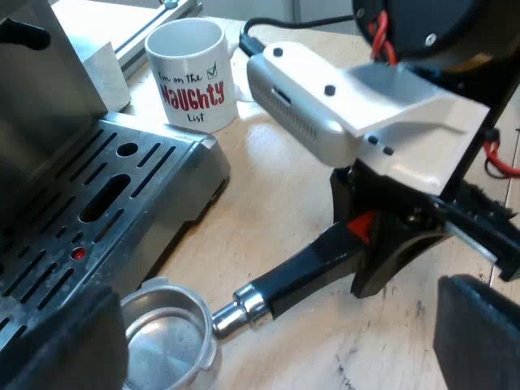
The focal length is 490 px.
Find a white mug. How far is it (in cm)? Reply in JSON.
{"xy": [196, 73], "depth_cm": 48.3}
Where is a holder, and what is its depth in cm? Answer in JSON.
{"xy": [166, 337], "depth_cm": 27.3}
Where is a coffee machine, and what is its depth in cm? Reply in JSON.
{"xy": [49, 97], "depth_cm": 42.6}
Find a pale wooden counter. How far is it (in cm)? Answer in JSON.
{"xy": [292, 203], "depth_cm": 45.6}
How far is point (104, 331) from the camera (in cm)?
10.5
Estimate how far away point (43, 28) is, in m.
0.40
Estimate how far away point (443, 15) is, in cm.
18.8
